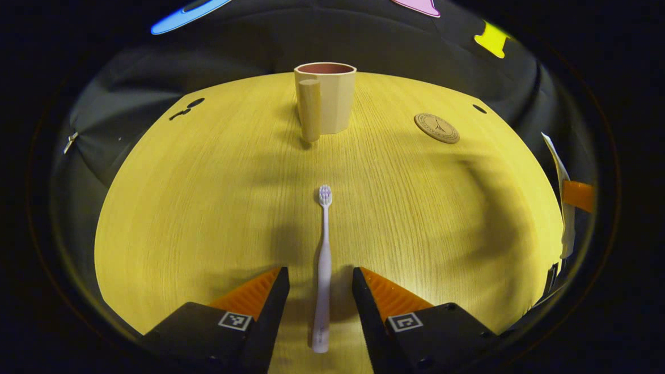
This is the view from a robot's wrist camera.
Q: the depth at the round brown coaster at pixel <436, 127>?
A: The distance from the camera to the round brown coaster at pixel <436, 127> is 27.8 cm.
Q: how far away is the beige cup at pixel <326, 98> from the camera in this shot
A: Along the camera's viewing axis, the beige cup at pixel <326, 98> is 19.0 cm out.
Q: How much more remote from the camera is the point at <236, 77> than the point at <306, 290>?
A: Relative to the camera, the point at <236, 77> is deeper than the point at <306, 290> by 26.3 cm.
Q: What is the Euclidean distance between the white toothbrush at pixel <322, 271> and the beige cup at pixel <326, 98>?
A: In the real scene, the white toothbrush at pixel <322, 271> and the beige cup at pixel <326, 98> are separated by 20.4 cm, point to point.
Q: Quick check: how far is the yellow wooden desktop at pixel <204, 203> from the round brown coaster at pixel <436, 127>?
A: distance from the yellow wooden desktop at pixel <204, 203> to the round brown coaster at pixel <436, 127> is roughly 38.3 cm
